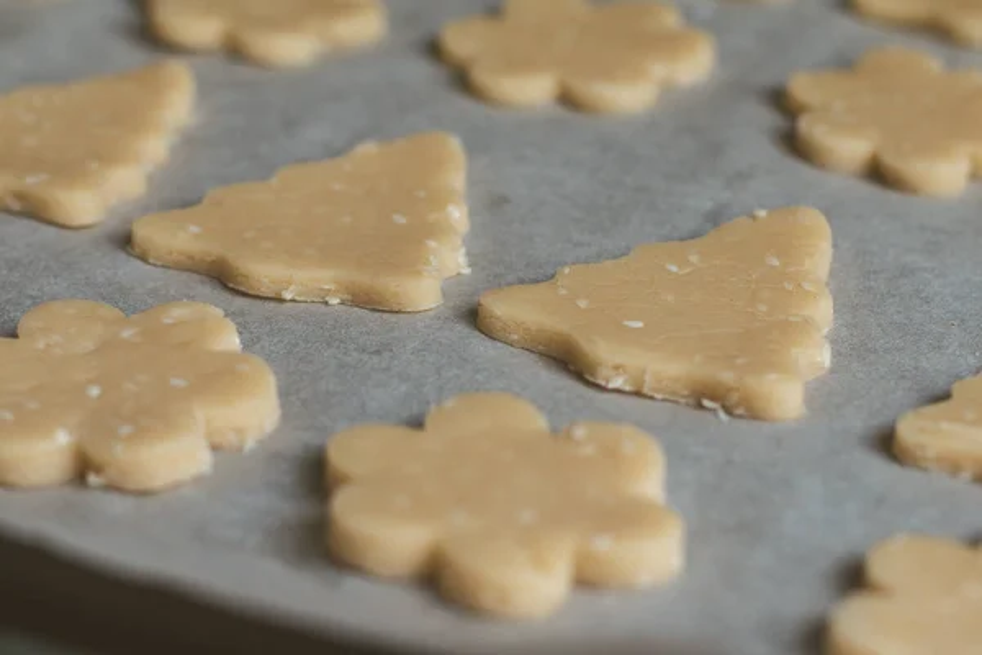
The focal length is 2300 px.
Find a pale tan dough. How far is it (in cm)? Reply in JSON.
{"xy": [503, 505], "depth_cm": 37.1}
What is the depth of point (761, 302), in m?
0.428
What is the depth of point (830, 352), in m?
0.426
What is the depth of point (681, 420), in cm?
40.7
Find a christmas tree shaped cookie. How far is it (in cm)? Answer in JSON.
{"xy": [691, 316], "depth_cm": 42.4}
